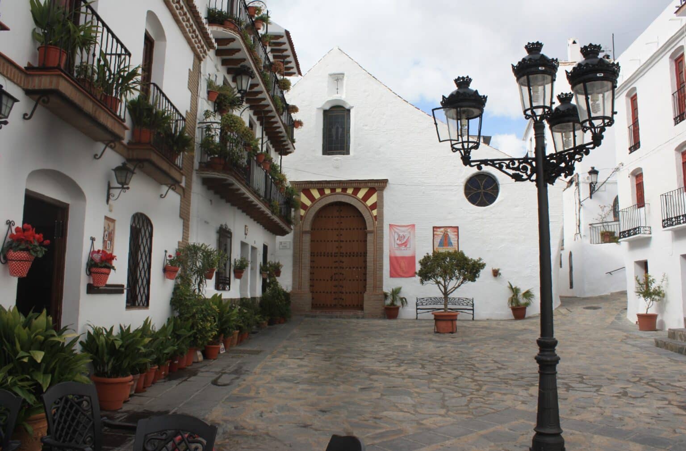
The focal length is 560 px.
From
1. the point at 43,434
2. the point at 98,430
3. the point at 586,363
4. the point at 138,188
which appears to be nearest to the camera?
the point at 98,430

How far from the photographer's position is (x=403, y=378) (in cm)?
854

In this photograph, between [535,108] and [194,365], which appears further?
[194,365]

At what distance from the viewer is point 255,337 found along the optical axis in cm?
1284

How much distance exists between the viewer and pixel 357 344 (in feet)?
40.3

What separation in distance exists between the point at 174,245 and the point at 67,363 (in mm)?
4677

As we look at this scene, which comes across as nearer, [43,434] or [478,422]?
[43,434]

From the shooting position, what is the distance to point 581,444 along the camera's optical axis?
538 cm

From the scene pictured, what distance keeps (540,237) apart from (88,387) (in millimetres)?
3872

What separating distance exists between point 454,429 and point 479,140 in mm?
3038

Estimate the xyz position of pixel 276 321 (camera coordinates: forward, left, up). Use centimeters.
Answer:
(1608, 191, -276)

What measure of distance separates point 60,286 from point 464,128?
4834mm

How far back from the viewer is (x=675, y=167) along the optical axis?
13719 mm

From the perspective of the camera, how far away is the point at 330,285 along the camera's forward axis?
1986cm

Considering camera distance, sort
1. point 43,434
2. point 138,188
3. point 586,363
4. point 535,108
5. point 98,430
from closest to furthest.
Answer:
1. point 98,430
2. point 43,434
3. point 535,108
4. point 138,188
5. point 586,363

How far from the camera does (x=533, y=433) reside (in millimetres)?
5691

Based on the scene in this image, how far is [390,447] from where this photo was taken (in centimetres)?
519

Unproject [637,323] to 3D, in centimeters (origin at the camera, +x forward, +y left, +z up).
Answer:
(1559, -819, -271)

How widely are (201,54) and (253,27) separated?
3071mm

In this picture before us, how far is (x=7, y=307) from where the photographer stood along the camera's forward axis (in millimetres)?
5145

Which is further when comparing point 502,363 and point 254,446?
point 502,363

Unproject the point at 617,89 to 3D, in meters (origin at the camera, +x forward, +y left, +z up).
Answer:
(16.22, -7.94, 3.92)

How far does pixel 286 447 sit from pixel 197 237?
6218 millimetres
